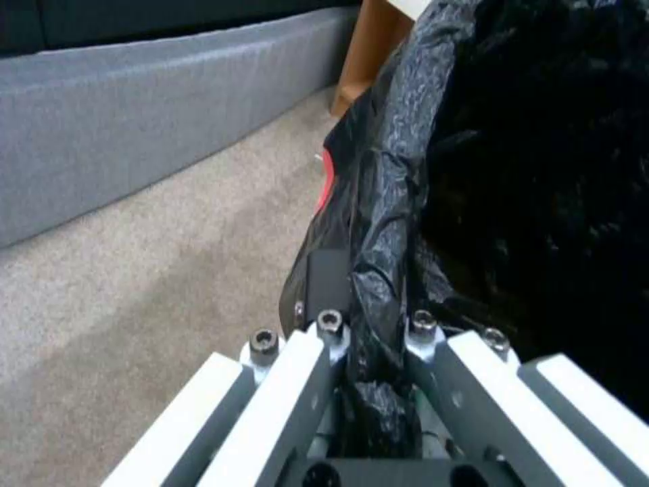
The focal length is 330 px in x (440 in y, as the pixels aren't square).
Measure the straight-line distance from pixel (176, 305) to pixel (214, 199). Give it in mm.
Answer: 199 millimeters.
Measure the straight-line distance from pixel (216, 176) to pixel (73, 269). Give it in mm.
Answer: 284 millimeters.
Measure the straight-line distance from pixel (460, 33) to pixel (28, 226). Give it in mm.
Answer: 547 millimeters.
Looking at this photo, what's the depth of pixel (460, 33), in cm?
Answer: 13.5 centimeters.
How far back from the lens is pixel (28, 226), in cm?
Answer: 43.9 centimeters.
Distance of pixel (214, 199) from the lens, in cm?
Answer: 63.2 centimeters.
